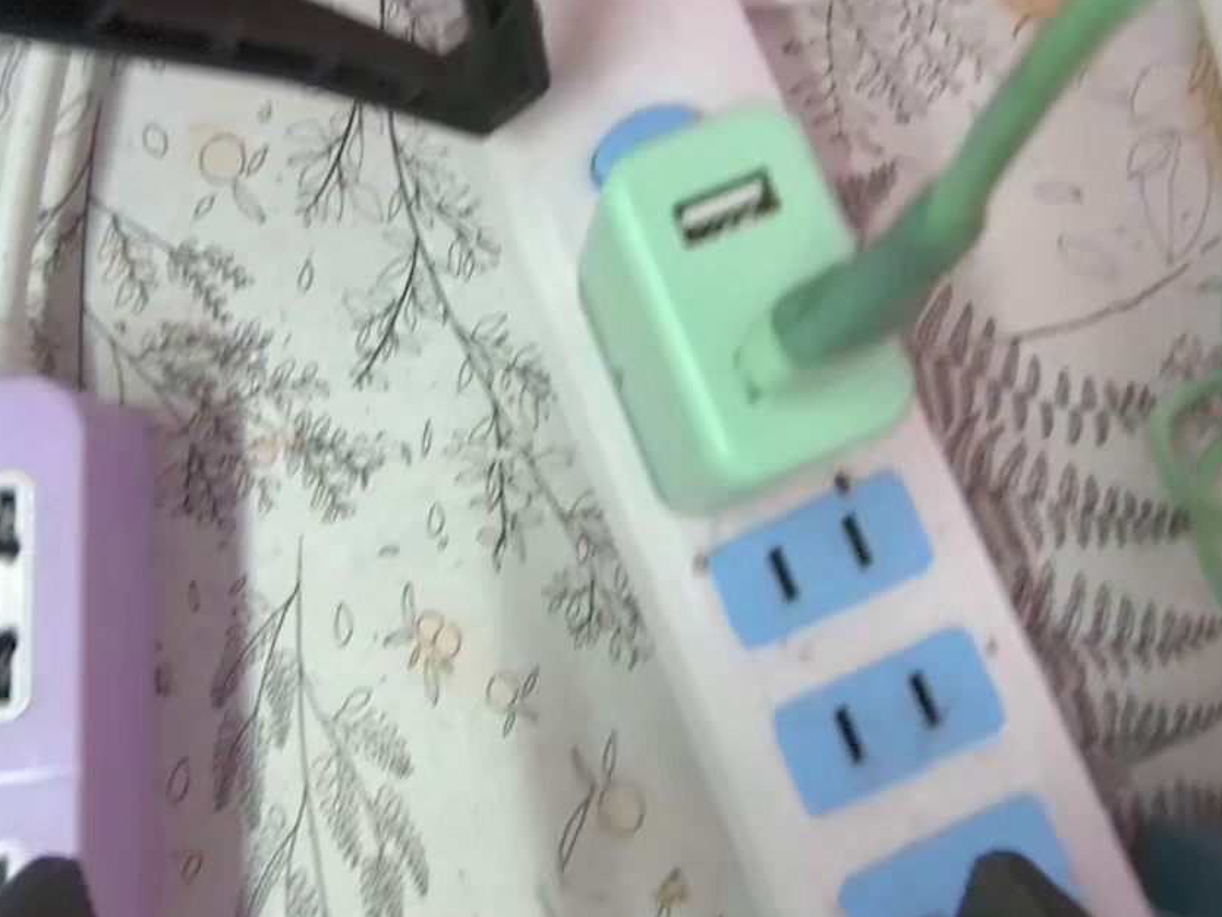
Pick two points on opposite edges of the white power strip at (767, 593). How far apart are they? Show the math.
Physical size: about 5.2 cm
Endpoints: (660, 642), (964, 504)
Apparent size = sqrt((964 - 660)^2 + (642 - 504)^2) = 334 px
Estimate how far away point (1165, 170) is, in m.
0.197
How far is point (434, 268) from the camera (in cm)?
19.0
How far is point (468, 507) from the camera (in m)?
0.182
